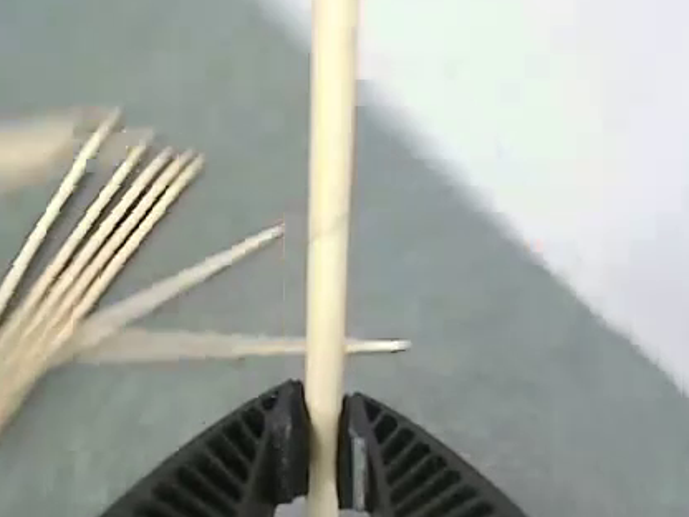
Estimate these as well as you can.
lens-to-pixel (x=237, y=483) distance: 10.6 cm
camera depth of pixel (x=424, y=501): 10.4 cm
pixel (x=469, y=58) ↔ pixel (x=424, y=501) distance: 40.1 cm
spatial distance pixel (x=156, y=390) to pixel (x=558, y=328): 27.8 cm
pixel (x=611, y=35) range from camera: 41.2 cm
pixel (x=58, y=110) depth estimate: 48.9 cm
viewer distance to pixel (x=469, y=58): 46.7 cm
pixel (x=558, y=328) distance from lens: 52.5 cm
